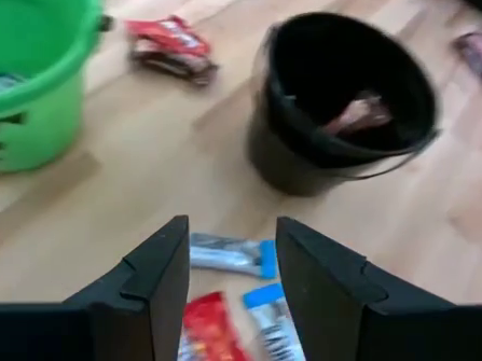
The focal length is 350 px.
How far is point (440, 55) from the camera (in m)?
0.505
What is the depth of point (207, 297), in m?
0.282
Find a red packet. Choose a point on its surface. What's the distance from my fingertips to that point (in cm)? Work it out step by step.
Where the fingertips would meet: at (235, 231), depth ≈ 11.0 cm
Red packet: at (207, 323), depth ≈ 27.1 cm
Forward = object depth - fingertip depth = 27.1 - 11.0 = 16.1 cm
Right of the fingertips ≈ -0.6 cm
Down from the fingertips ≈ 10.0 cm
Distance = √(forward² + right² + down²) = √(16.1² + (-0.6)² + 10.0²) = 19.0 cm
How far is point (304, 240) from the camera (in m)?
0.086
